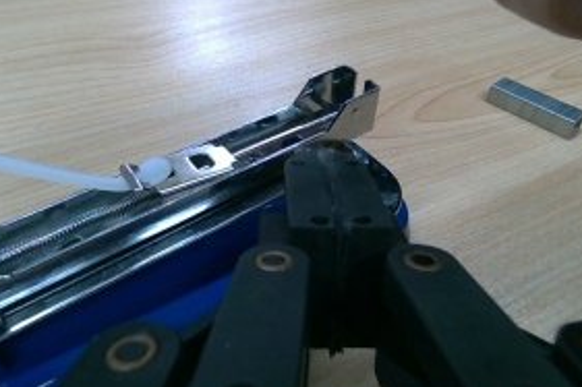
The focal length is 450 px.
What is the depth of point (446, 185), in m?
0.152
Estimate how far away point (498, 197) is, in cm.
14.8
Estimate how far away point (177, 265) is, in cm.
8.6
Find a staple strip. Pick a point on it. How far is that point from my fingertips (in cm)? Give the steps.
Where the fingertips would meet: at (312, 195), depth ≈ 11.4 cm
Staple strip: at (520, 100), depth ≈ 18.4 cm
Forward = object depth − fingertip depth = 18.4 − 11.4 = 7.0 cm
Right of the fingertips ≈ 9.2 cm
Down from the fingertips ≈ -3.4 cm
Total distance = √(forward² + right² + down²) = √(7.0² + 9.2² + (-3.4)²) = 12.0 cm
